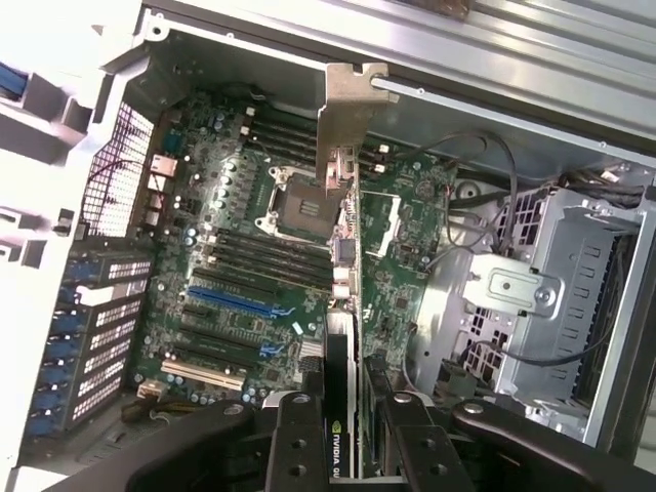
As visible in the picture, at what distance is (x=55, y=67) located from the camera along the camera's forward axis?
0.438 meters

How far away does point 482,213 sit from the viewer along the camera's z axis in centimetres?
45.3

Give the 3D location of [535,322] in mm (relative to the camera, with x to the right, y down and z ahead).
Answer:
(186, 64, 357)

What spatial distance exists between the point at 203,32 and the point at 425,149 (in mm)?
218

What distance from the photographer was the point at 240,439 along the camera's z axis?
9.6cm

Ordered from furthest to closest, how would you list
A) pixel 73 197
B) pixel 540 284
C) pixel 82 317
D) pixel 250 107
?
pixel 250 107 → pixel 540 284 → pixel 82 317 → pixel 73 197

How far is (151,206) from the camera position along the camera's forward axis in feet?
1.345

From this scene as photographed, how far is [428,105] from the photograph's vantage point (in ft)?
0.974

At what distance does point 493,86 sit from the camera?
1.495 ft

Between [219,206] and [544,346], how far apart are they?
1.112 ft

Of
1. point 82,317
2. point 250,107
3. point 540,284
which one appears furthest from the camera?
point 250,107

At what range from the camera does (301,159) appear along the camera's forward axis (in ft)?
1.394

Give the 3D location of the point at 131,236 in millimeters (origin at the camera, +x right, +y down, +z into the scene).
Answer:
(-190, -14, 392)

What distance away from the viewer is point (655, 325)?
11.63 inches

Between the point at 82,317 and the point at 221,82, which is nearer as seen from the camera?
the point at 82,317

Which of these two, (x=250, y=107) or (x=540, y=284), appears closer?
(x=540, y=284)

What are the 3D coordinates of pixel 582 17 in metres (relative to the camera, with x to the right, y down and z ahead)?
(0.298, -0.272, 0.465)

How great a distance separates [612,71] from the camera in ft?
1.521

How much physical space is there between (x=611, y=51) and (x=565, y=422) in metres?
0.423

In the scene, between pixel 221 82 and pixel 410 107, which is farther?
pixel 221 82

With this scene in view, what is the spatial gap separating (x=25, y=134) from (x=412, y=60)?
40.7 cm

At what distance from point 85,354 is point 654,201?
0.455 metres

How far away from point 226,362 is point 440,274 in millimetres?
250
